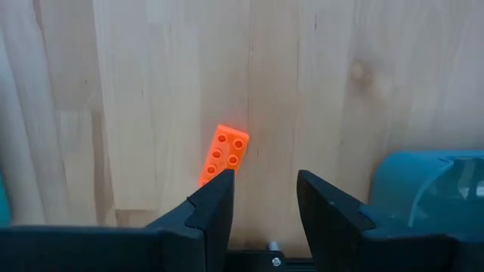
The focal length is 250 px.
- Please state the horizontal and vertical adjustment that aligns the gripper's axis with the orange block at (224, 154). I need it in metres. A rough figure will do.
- 0.03m to the left, then 0.04m down
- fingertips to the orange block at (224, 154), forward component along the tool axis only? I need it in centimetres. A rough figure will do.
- about 12cm
